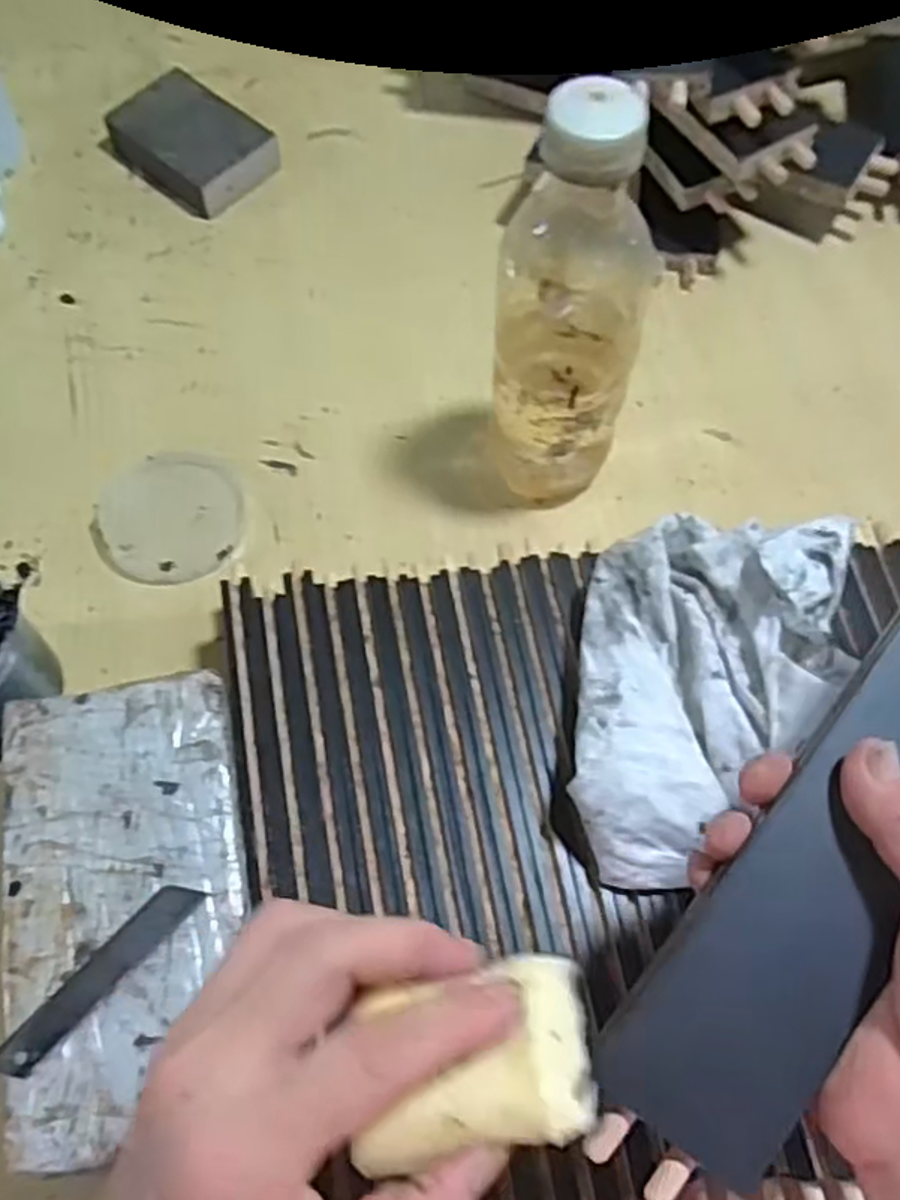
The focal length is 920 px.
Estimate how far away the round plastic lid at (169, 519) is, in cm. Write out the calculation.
Opposite edges: (93, 520), (246, 520)
Real span ≈ 8.8 cm
Span in pixels = 246 − 93 = 153 px
Distance from the camera = focal length × real span / span in pixels = 920 × 8.8 / 153 = 52.9 cm
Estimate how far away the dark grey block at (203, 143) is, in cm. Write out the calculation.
Opposite edges: (128, 98), (255, 189)
Real span ≈ 10.6 cm
Span in pixels = √((255 − 128)² + (189 − 98)²) = 156 px
Distance from the camera = focal length × real span / span in pixels = 920 × 10.6 / 156 = 62.5 cm
